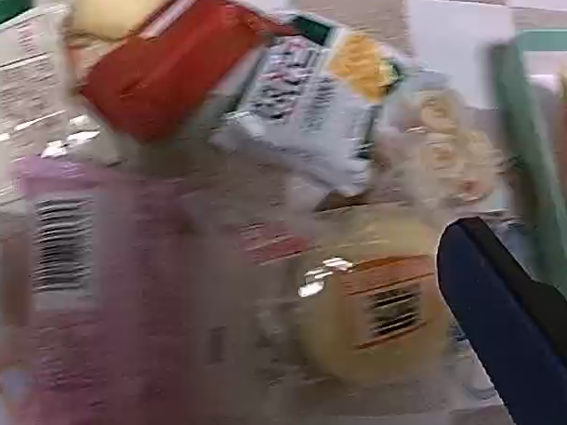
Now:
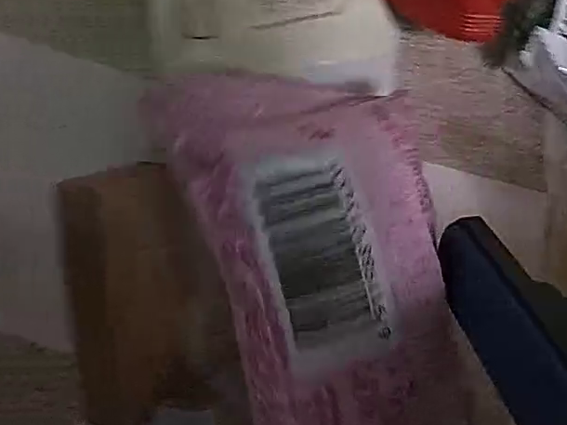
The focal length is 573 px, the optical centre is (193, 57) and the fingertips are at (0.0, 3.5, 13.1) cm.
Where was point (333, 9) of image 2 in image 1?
[63, 143]
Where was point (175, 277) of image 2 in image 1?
out of view
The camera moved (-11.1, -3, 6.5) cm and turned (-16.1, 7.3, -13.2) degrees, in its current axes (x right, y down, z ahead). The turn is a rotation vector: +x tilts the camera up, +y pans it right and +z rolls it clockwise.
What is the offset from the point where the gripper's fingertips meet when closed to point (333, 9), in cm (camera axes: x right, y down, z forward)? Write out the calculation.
Match in image 1: (63, 143)
Lens distortion: small
Corrected for the turn = (63, 143) rotated by (16.1, -7.3, 13.2) degrees = (-15, -60)
Parallax in x = -15 - 333 = -348 px
Pixels from centre = -15 - 193 = -208 px
Depth = (focal length * move right - pixels from centre * move ahead) / parallax = (573 * (-11.1) - (-208) * 6.5) / (-348) = (-6360.3 - (-1352)) / (-348) = -5008.3 / (-348) = 14.4 cm
Right of the camera = (x - centre x) * depth / focal length = (333 - 193) * 14.4 / 573 = 3.5 cm
Down from the camera = (y - centre y) * depth / focal length = (9 - 57) * 14.4 / 573 = -1.2 cm
From the fingertips = (right, down, depth) - fingertips = (3.5, -1.2, 14.4) - (0.0, 3.5, 13.1) = (3.5, -4.7, 1.3) cm
Would closing now pinch that exact spot? no
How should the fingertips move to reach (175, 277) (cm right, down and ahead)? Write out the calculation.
Match in image 1: out of view, so can't triangulate
Estimated depth: about 11.9 cm
Right of the camera: about -0.4 cm
Down from the camera: about 4.8 cm
From the fingertips = (right, down, depth) - fingertips = (-0.4, 4.8, 11.9) - (0.0, 3.5, 13.1) = (-0.4, 1.3, -1.2) cm
Would closing now pinch that exact spot? yes
